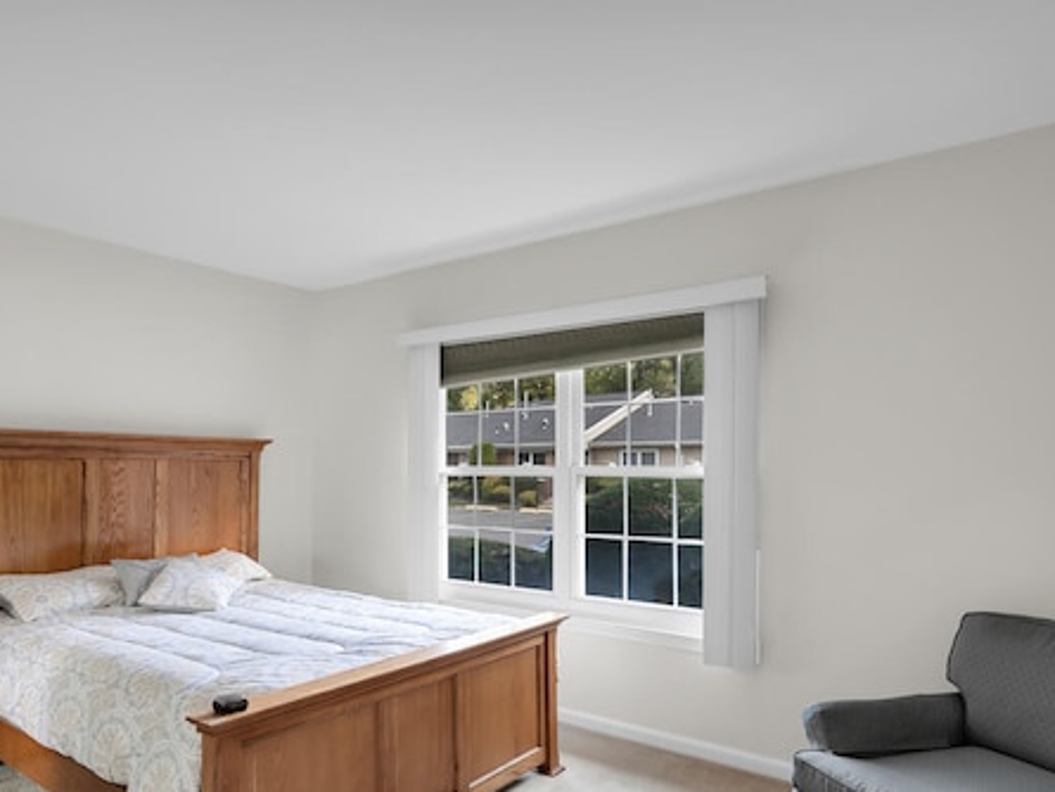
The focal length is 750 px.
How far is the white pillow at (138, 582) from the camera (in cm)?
362.9
